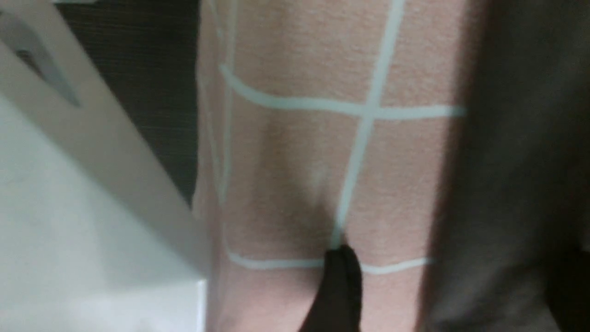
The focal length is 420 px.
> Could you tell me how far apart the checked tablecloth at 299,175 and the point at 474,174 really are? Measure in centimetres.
4 cm
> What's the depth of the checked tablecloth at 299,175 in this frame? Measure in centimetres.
9 cm
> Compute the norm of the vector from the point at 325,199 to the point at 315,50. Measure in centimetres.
4 cm
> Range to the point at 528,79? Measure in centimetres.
9 cm
